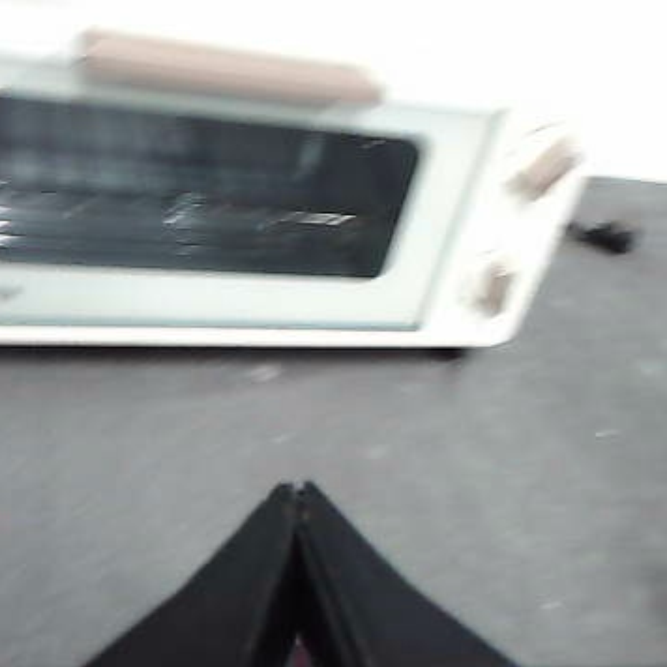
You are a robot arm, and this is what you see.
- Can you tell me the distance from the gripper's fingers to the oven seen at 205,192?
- roughly 327 mm
